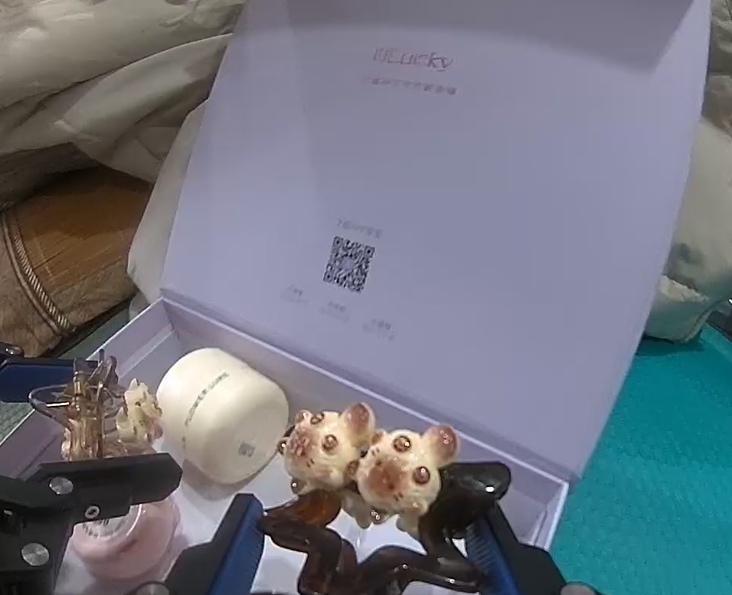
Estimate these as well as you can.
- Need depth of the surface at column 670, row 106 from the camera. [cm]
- Roughly 12.9 cm.
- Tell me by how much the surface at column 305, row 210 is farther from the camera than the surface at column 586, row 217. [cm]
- Roughly 4.7 cm.
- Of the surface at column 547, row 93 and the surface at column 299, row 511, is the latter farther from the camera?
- No.
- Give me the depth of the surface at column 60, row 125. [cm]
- Roughly 23.3 cm.
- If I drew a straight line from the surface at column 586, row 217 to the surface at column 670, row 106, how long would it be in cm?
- Roughly 5.4 cm.
